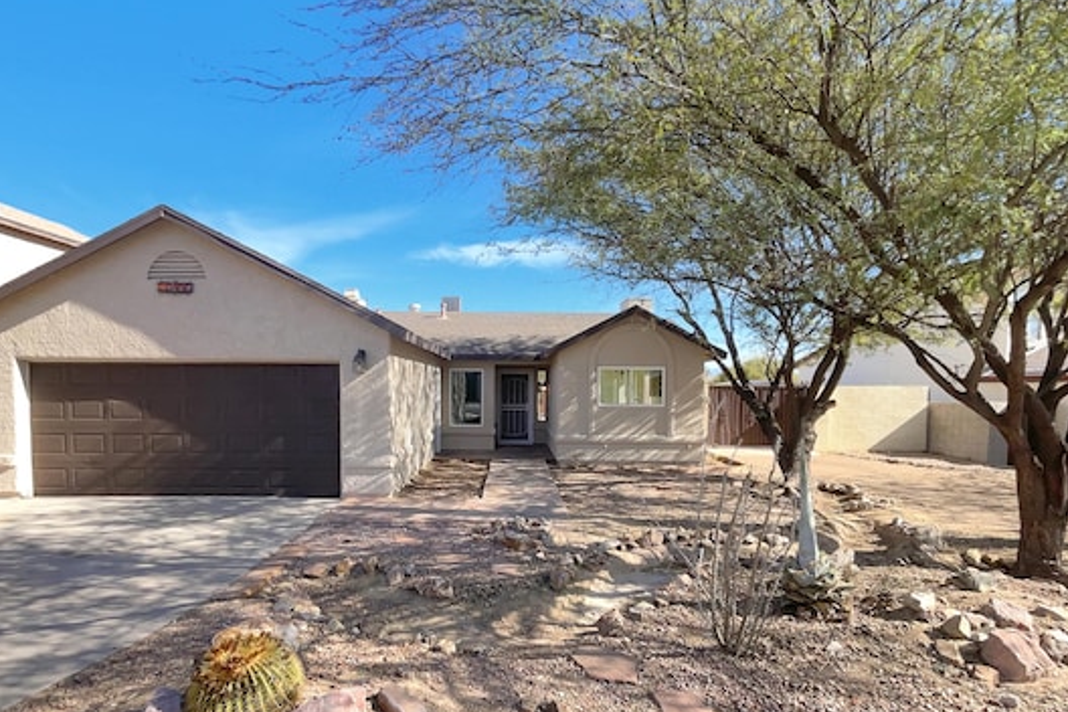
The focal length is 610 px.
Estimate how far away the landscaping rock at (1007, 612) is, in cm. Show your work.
Edge pixels: (981, 606), (1033, 623)
True size ≈ 37.9 cm
Size in pixels = √((1033 − 981)² + (623 − 606)²) = 55 px
Distance = focal length × true size / size in pixels = 610 × 37.9 / 55 = 420.3 cm
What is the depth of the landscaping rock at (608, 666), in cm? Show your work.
Edge pixels: (574, 661), (636, 664)
True size ≈ 39.8 cm
Size in pixels = √((636 − 574)² + (664 − 661)²) = 62 px
Distance = focal length × true size / size in pixels = 610 × 39.8 / 62 = 391.6 cm
